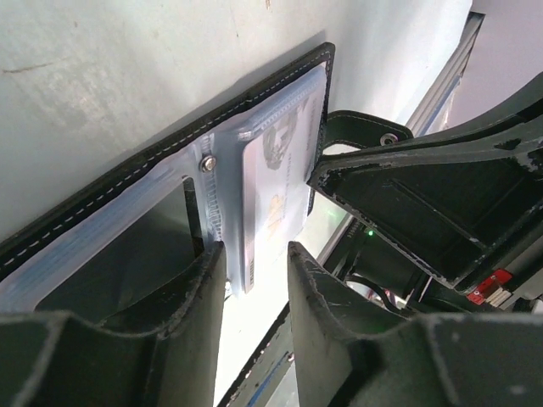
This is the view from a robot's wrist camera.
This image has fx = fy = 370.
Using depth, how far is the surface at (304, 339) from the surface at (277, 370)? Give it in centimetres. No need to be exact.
30
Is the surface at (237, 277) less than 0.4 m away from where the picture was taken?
Yes.
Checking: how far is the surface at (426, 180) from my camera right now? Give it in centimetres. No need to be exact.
17
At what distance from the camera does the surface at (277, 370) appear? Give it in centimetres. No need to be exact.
35
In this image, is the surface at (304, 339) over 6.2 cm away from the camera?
Yes.
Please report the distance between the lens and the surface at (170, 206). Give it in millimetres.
114
